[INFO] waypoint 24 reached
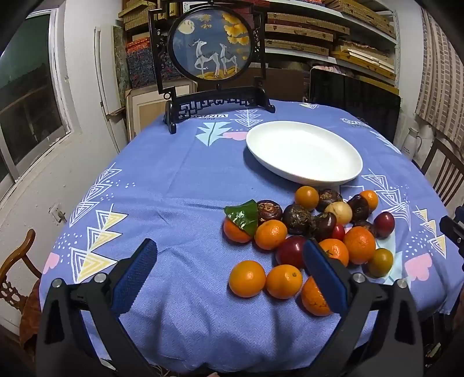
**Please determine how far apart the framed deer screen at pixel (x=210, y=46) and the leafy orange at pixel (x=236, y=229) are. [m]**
around 0.577 meters

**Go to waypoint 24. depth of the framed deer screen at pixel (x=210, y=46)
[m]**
around 0.441 meters

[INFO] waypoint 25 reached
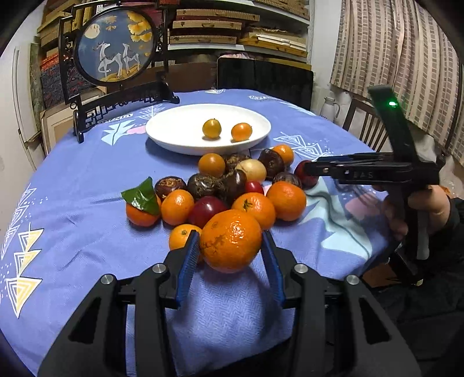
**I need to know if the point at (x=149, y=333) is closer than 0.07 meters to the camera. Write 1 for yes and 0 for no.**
1

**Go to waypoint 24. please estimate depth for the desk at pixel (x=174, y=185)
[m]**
around 0.303 meters

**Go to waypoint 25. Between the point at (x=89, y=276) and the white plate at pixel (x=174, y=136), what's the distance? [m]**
around 0.300 meters

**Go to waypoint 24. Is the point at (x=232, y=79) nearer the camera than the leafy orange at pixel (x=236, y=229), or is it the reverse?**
the leafy orange at pixel (x=236, y=229)

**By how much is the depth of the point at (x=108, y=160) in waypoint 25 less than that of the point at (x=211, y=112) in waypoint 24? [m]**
0.319 meters

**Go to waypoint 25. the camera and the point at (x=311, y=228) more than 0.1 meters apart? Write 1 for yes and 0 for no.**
1

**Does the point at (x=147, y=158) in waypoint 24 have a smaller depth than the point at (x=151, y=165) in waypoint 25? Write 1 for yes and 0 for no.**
0

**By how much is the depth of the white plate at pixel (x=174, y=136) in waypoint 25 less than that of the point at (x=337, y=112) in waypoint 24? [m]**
0.305 meters

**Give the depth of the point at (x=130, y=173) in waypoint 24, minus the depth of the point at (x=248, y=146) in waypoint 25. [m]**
0.045 meters

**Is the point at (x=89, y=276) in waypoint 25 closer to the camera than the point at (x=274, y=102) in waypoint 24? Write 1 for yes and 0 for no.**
1

